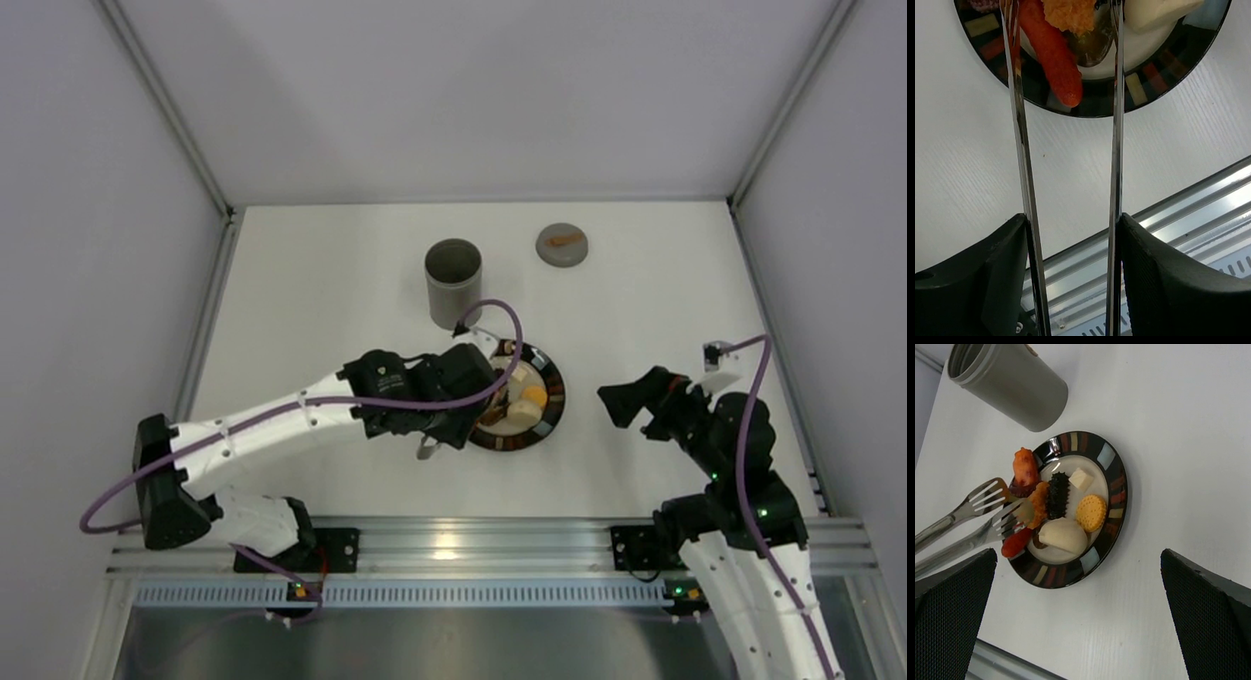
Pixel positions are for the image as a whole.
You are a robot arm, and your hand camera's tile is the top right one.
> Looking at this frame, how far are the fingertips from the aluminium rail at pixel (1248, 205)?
26 cm
